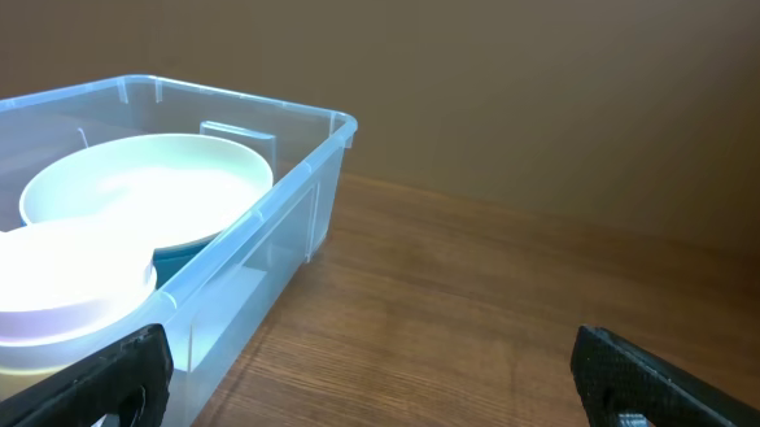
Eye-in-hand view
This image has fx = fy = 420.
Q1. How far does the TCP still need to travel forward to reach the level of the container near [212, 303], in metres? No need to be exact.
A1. 0.10 m

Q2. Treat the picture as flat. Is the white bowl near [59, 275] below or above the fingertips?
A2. above

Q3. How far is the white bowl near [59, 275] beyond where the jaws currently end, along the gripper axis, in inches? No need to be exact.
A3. 3 in

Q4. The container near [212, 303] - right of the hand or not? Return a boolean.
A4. false

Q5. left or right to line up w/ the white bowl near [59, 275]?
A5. left

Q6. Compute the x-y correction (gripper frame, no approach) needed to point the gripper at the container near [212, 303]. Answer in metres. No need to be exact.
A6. left: 0.09 m, then down: 0.07 m

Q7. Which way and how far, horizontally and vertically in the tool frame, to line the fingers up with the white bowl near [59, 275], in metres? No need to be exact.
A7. left: 0.13 m, then down: 0.03 m

